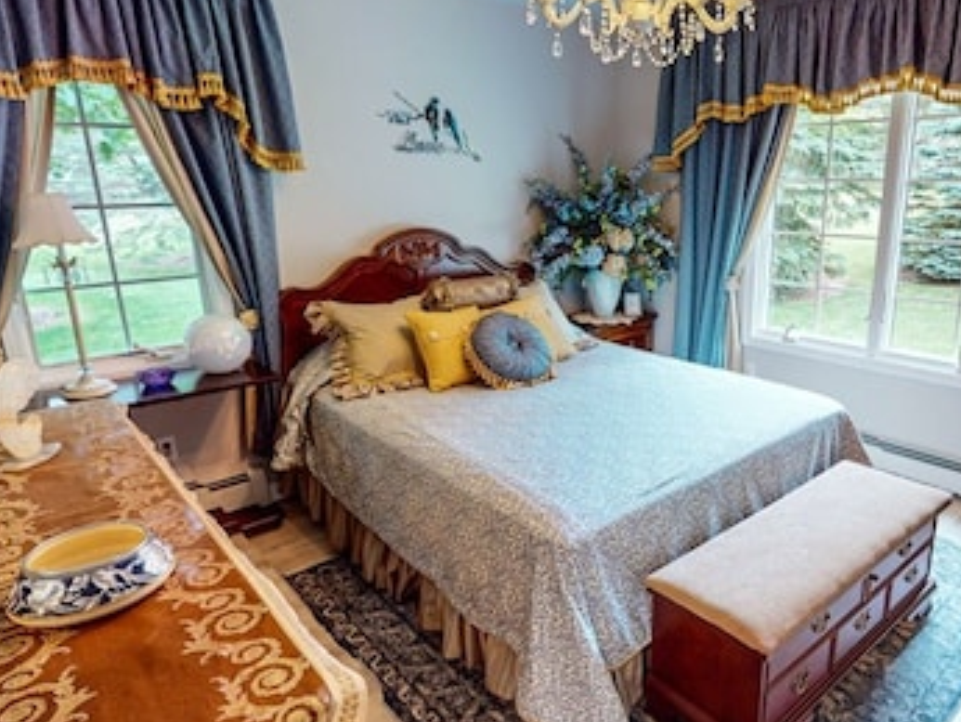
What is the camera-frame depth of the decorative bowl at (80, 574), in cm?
105.5
